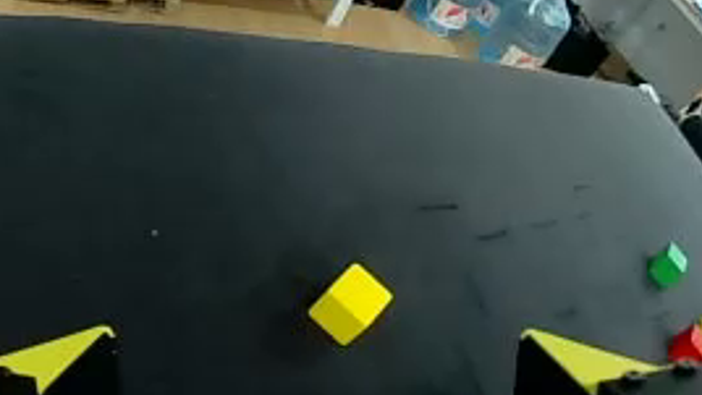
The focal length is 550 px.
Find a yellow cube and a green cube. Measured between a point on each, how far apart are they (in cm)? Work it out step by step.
Yellow cube: pixel (357, 296), depth ≈ 29.5 cm
Green cube: pixel (666, 268), depth ≈ 46.7 cm
Gap across the image ≈ 33.6 cm
Depth gap = 46.7 - 29.5 = 17.2 cm
Total distance = sqrt(gap across the image^2 + depth gap^2) = sqrt(33.6^2 + 17.2^2) = 37.7 cm
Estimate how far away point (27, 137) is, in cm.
30.8
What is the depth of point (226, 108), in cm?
39.4
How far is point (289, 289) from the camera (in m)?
0.32
